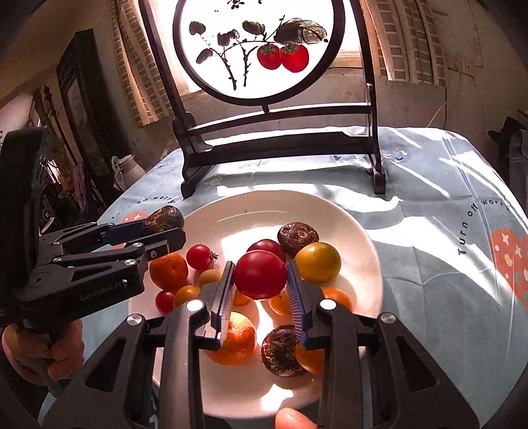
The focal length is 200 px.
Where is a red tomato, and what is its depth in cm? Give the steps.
Location: (261, 274)
Endpoints: (236, 263), (284, 287)
Apparent size = sqrt((284 - 236)^2 + (287 - 263)^2) = 54 px
Physical size: about 3.0 cm
Depth = focal length * physical size / apparent size = 200 * 3.0 / 54 = 11.1 cm
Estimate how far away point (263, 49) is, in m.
0.223
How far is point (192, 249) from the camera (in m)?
0.216
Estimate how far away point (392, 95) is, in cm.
63.6
